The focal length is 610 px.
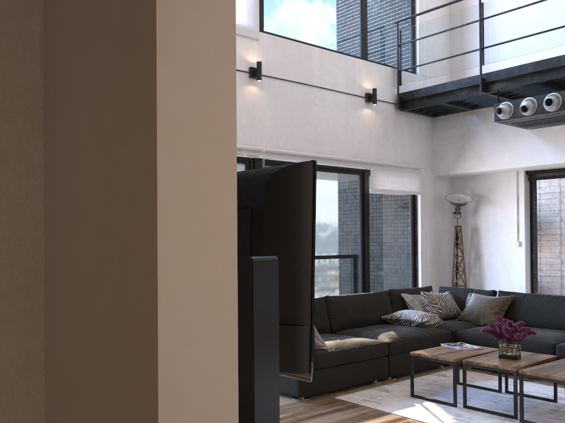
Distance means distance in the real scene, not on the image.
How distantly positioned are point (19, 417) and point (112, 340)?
316mm

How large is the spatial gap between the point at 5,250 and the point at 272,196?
1.22 meters

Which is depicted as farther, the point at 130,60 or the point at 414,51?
the point at 414,51

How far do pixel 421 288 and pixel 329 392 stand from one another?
96.3 inches

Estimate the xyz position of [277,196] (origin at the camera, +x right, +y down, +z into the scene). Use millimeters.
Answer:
(-20, -53, 2140)

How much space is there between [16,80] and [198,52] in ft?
1.36

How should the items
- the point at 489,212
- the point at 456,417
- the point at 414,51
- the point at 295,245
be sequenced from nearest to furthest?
the point at 295,245, the point at 456,417, the point at 414,51, the point at 489,212

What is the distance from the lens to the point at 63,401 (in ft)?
3.23

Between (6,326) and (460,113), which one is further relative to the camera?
(460,113)

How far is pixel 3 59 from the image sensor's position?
3.38 feet

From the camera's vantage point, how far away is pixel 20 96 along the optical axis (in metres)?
1.05

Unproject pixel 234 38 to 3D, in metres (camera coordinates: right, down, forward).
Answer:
(-0.07, -0.24, 0.86)

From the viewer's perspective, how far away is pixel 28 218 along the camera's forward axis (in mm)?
1046

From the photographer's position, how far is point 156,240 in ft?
2.51

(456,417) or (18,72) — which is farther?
(456,417)

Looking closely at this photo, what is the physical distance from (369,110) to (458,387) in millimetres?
3377

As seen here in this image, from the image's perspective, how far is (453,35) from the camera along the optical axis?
6910 millimetres

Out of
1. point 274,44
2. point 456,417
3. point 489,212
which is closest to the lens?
point 456,417

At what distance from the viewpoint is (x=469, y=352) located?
478 centimetres

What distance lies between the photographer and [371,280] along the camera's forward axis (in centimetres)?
718

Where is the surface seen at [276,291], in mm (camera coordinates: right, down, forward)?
(-14, 185, 1397)

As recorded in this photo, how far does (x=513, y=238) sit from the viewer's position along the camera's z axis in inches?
296

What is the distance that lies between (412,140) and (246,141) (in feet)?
8.60
